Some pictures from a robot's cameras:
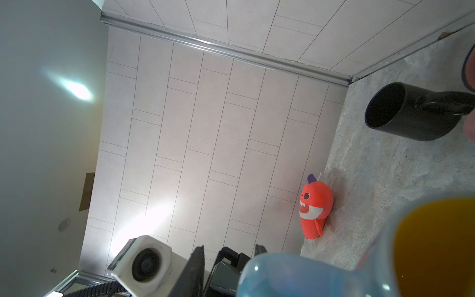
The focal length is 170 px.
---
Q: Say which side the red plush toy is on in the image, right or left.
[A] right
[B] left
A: [A] right
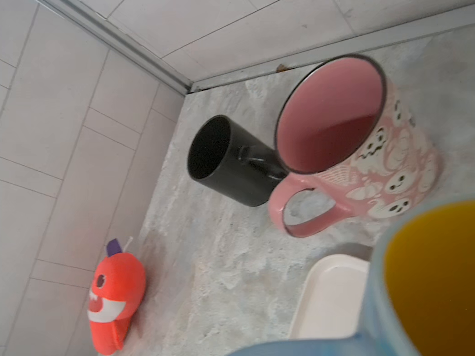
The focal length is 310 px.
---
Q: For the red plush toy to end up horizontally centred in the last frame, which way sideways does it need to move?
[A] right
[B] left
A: [A] right
